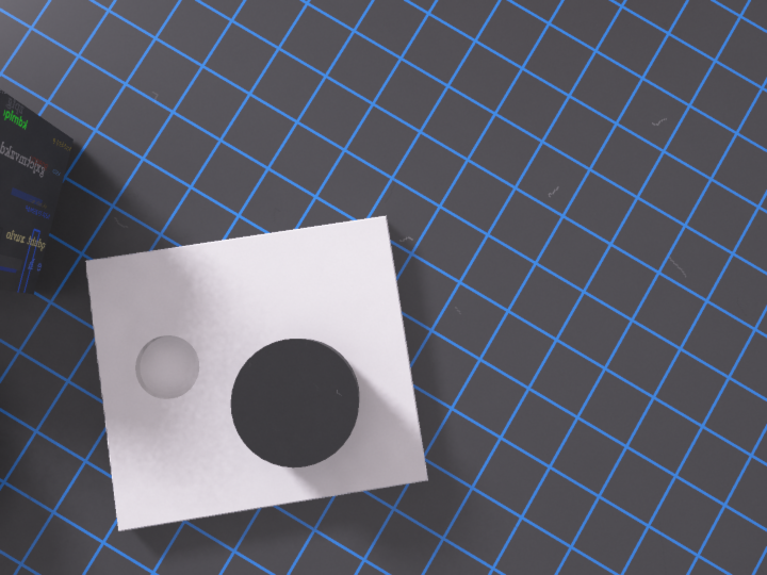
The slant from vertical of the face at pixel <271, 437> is 90°.
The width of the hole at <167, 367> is 24mm.
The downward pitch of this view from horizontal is 85°.
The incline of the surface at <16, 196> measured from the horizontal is 90°.
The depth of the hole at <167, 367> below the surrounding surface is 5mm.
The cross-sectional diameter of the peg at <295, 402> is 44mm.
